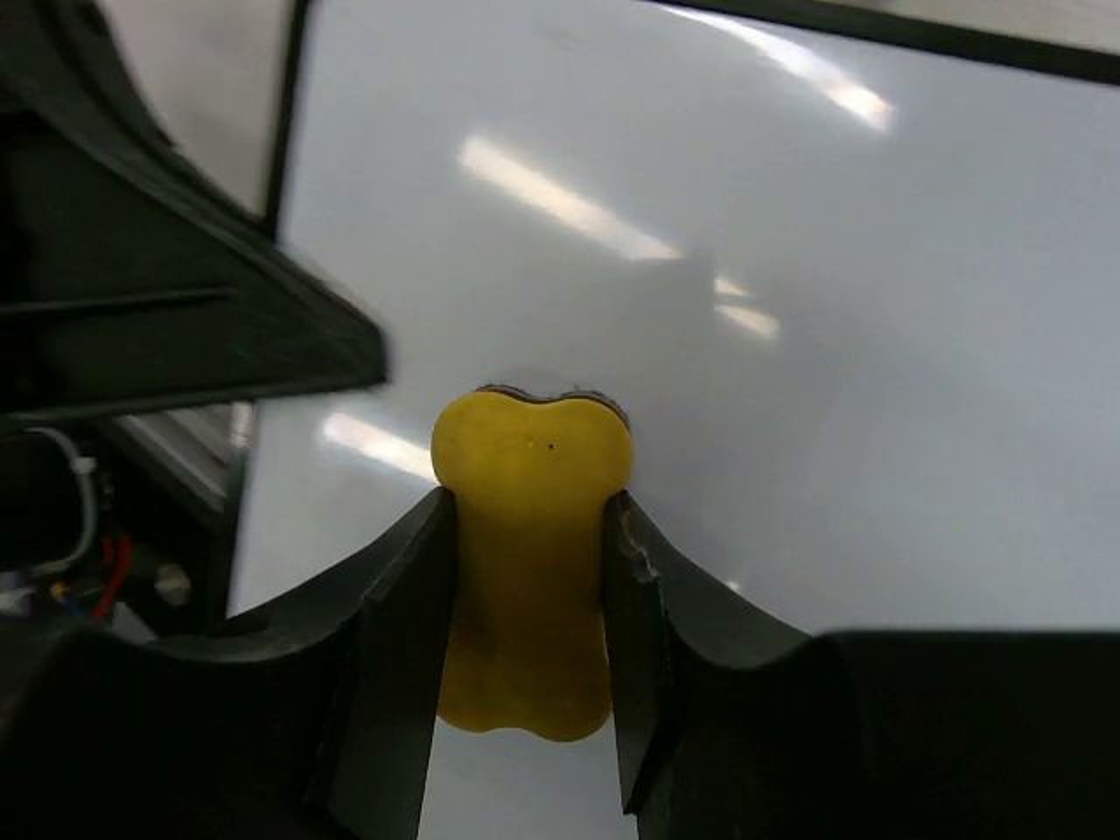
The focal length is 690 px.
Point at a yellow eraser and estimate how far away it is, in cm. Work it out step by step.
Pixel: (529, 455)
Edge pixels: (515, 726), (535, 399)
Size in the image = √((535 - 515)² + (726 - 399)²) = 328 px
Physical size ≈ 6.8 cm
Distance = focal length × physical size / size in the image = 690 × 6.8 / 328 = 14.3 cm
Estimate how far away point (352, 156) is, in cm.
25.6
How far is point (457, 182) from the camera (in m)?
0.238
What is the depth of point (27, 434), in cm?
30.9
